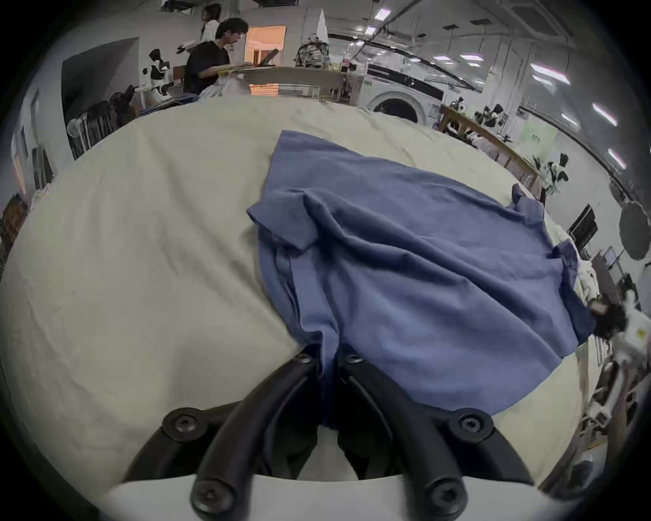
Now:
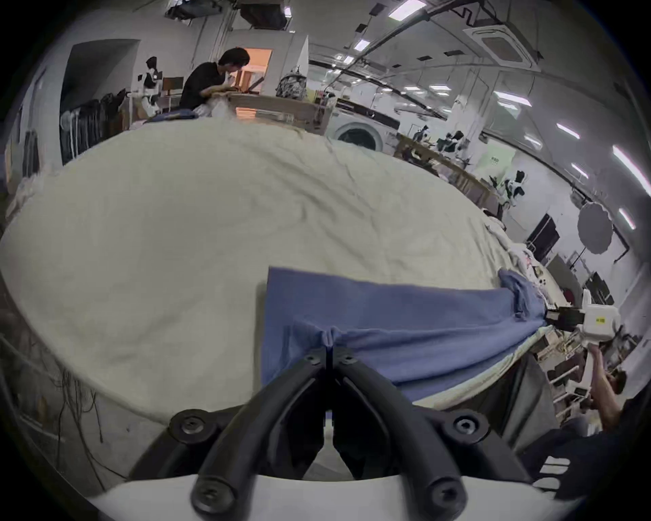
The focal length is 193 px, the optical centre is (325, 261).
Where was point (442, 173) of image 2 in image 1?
[481, 149]
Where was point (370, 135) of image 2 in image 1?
[410, 106]
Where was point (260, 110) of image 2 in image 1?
[281, 86]
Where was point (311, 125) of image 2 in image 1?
[339, 98]
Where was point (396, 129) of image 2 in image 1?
[439, 100]
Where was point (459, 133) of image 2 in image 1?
[498, 107]
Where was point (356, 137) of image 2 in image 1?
[394, 109]
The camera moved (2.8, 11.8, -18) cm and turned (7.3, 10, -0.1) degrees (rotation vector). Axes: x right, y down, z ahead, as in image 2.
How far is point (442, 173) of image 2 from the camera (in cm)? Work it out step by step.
Same point in image 1: (481, 149)
Lens distortion: too large to triangulate
Depth ≈ 390.7 cm
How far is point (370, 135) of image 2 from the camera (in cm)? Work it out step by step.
Same point in image 1: (410, 106)
Lens distortion: too large to triangulate
Depth ≈ 139.5 cm
